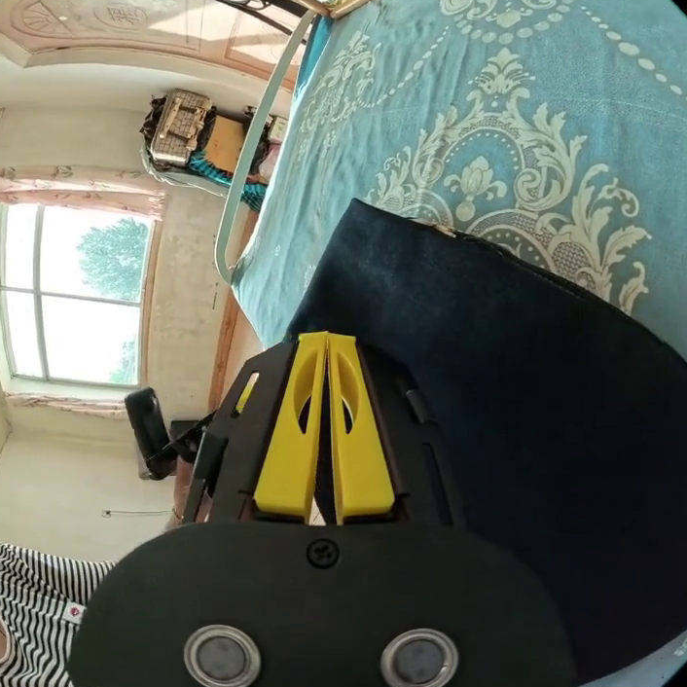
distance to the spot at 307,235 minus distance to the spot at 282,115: -1.21 metres.
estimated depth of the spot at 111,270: 2.44 metres.
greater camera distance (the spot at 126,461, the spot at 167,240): The spot at 126,461.
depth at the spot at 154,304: 2.84 metres.
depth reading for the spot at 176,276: 2.84 metres.
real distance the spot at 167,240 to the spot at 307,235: 2.99 metres.
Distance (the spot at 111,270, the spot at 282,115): 2.56 metres.
